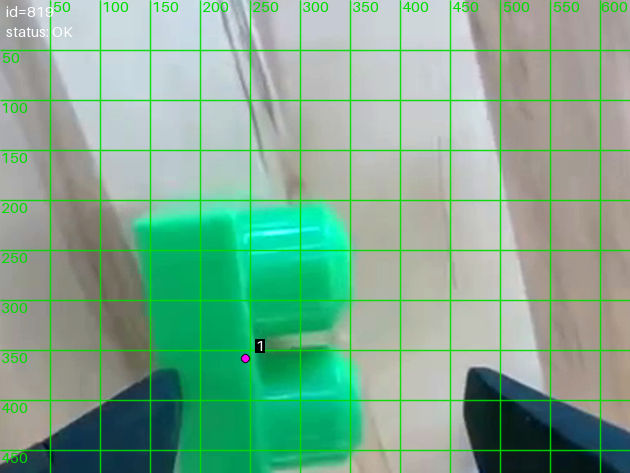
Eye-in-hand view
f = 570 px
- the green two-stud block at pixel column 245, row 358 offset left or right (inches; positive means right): -0.6
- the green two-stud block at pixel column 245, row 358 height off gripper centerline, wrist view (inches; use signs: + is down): -0.3
